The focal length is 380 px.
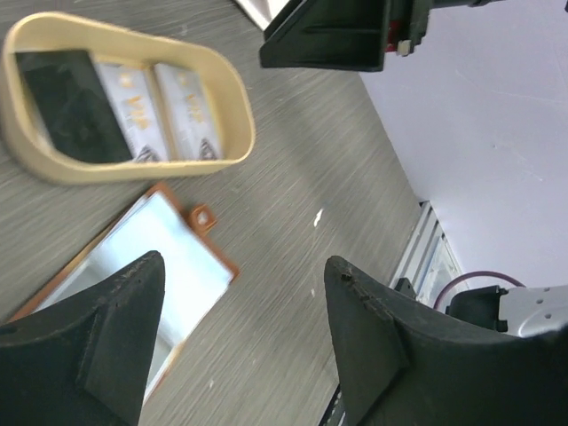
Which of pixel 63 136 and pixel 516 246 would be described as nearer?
pixel 63 136

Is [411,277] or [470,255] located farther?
[470,255]

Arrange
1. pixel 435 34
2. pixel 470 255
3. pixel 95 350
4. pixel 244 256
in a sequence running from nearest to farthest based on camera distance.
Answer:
pixel 95 350 < pixel 244 256 < pixel 435 34 < pixel 470 255

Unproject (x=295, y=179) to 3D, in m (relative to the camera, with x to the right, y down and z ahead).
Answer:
(0.012, -0.038, 0.443)

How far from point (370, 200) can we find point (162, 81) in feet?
1.169

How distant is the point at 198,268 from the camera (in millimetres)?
298

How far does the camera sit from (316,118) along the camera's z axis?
507 mm

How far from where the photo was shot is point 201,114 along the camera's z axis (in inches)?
12.93

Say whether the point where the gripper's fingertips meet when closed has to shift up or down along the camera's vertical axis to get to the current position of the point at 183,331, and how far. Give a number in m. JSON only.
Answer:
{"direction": "down", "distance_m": 0.069}

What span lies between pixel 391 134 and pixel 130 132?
51.1 centimetres

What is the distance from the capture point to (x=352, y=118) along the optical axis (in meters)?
0.585

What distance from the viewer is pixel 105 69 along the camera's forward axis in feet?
0.885

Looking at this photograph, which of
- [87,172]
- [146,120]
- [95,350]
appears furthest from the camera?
[146,120]

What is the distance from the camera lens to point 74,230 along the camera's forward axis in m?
0.245

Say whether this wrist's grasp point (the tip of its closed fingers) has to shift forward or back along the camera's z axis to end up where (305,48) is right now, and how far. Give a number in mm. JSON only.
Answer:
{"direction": "forward", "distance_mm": 101}

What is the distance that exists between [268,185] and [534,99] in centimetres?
42.6

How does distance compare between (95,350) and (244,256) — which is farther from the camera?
(244,256)

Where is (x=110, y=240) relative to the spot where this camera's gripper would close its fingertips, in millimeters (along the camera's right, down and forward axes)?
(-102, 0, 102)

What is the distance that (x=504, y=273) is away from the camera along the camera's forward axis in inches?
29.10

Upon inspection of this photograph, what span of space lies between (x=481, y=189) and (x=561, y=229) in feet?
0.434

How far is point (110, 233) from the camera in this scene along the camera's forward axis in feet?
0.827

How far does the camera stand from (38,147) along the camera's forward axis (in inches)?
8.00

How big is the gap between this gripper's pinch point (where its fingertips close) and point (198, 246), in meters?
0.164

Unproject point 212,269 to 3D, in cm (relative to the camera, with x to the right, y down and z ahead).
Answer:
(-5.8, 4.6, 30.6)

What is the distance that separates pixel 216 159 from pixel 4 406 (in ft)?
0.950

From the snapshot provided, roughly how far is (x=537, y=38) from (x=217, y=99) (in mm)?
452

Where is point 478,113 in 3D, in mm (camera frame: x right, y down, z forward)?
(295, -152, 611)
